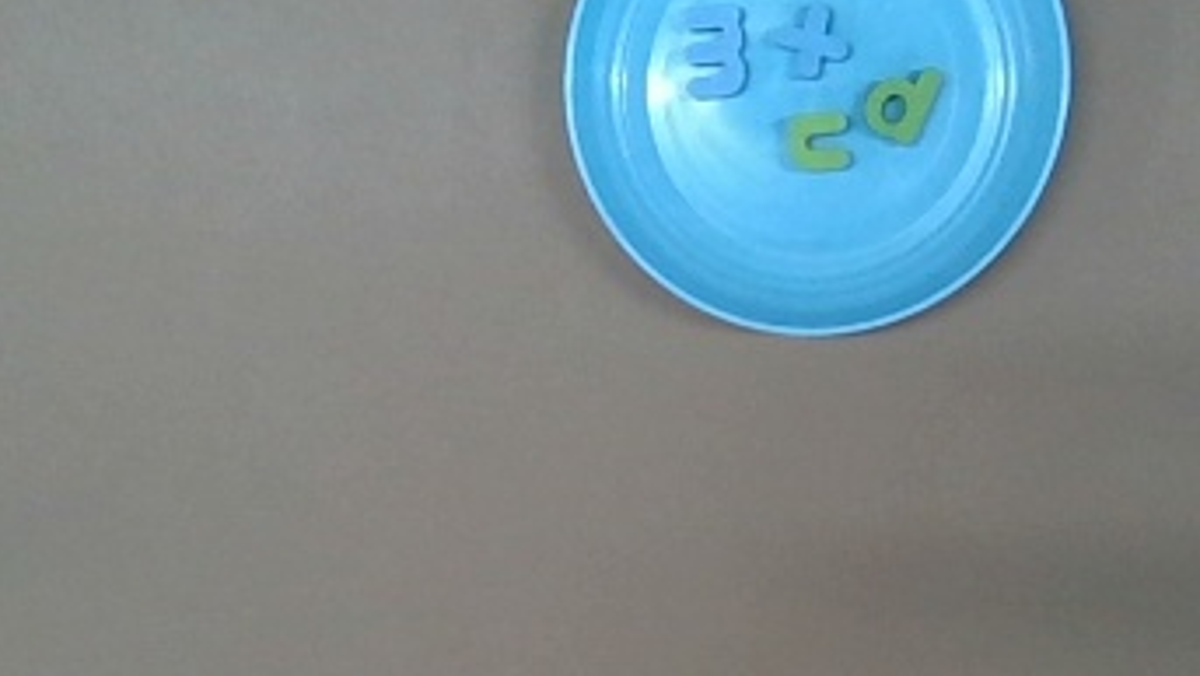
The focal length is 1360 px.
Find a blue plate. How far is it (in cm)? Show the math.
Position in the image: (652, 166)
Edge pixels: (565, 78), (1072, 78)
Apparent size = 1072 - 565 = 507 px
Physical size ≈ 20.0 cm
Distance = focal length · physical size / apparent size = 1360 · 20.0 / 507 = 53.6 cm
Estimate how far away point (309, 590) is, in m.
0.615
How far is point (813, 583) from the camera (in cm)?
59.7
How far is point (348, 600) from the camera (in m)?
0.615
